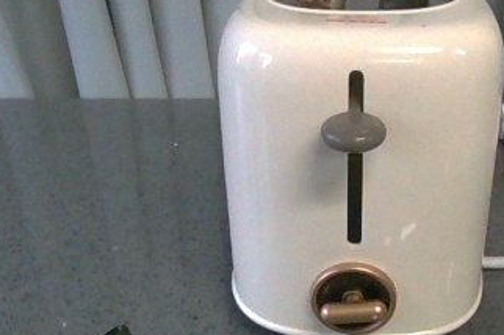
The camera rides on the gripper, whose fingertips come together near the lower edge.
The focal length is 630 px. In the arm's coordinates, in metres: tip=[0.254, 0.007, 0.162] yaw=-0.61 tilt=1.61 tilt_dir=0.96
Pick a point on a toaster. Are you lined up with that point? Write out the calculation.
Toaster: at (359, 110)
Where the gripper would land, going straight down: below the image
Gap right in the image ~ 0.003 m
Gap up in the image ~ 0.155 m
Image right, in the arm's axes = (cos(yaw), sin(yaw)) = (cos(-0.61), sin(-0.61)) = (0.820, -0.573)
Image up, in the arm's axes = (-sin(yaw), cos(yaw)) = (0.573, 0.820)
Move = gap right * image right + gap up * image up = 0.003 * (0.820, -0.573) + 0.155 * (0.573, 0.820) = (0.091, 0.125) m
Goal = tip + move = (0.254, 0.007) + (0.091, 0.125) = (0.345, 0.132) m
Length of the move = sqrt(0.091**2 + 0.125**2) = 0.155 m
Lined up (within 0.02 m)? 0.155 >= 0.02, so no
